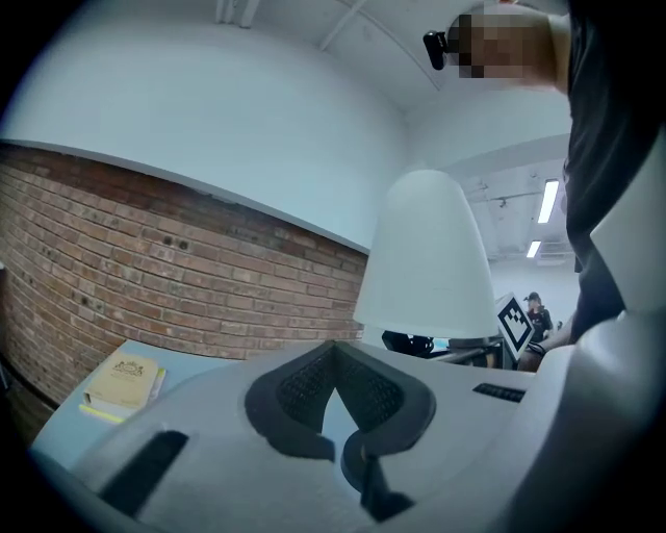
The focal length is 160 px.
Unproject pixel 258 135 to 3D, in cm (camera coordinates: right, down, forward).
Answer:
(-32.2, -55.5, 52.9)

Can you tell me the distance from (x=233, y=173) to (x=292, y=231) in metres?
0.373

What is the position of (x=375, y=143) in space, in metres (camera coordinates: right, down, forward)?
(0.302, -0.878, 0.955)

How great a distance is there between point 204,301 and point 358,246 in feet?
2.555

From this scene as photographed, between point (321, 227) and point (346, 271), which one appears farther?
point (346, 271)

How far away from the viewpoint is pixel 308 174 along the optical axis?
66.5 cm

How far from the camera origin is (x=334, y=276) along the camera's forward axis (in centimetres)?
90.0

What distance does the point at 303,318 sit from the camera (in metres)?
0.785

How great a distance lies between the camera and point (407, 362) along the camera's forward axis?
6.7 centimetres

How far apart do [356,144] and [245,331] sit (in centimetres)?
121.3

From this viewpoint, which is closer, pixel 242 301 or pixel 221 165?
pixel 221 165

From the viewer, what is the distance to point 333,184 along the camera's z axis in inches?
29.20

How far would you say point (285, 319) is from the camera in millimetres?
731

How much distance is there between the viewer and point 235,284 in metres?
0.609

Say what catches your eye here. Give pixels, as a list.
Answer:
- lamp shade (427, 260)

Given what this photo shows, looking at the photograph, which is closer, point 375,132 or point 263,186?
point 263,186

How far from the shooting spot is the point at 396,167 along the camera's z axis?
3.561ft

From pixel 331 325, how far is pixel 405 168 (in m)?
1.361
